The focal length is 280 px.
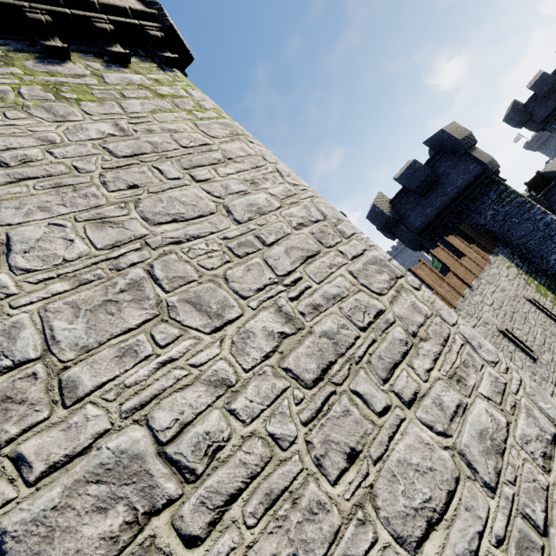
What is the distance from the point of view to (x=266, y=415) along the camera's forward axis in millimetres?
2217

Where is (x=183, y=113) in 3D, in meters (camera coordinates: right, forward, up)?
(-1.62, 4.78, 2.83)

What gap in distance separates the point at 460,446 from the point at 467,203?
17.1 m

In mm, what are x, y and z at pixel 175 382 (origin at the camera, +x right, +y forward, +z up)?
(-801, 2162, -814)

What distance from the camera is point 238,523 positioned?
178cm

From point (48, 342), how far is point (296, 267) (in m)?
2.39

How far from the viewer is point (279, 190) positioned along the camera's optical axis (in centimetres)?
422

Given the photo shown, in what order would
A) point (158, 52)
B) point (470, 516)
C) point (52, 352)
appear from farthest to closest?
point (158, 52)
point (470, 516)
point (52, 352)

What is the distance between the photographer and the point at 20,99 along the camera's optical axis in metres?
3.68

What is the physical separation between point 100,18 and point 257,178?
15.1 ft

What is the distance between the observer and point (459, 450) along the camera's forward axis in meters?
2.54

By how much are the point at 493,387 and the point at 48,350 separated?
14.1 ft

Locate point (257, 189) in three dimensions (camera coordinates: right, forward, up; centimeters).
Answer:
(-30, 407, 129)

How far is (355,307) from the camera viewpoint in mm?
3234

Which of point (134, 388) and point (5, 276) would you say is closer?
point (134, 388)

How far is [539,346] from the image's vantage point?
1059cm

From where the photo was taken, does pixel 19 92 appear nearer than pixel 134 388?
No

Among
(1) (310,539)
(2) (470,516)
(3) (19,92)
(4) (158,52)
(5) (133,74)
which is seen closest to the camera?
(1) (310,539)

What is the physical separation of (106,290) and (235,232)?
152cm

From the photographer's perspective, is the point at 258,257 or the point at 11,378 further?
the point at 258,257

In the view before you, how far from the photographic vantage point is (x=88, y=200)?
3.00 m

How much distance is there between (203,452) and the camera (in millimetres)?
1947

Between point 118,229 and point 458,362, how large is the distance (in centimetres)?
401
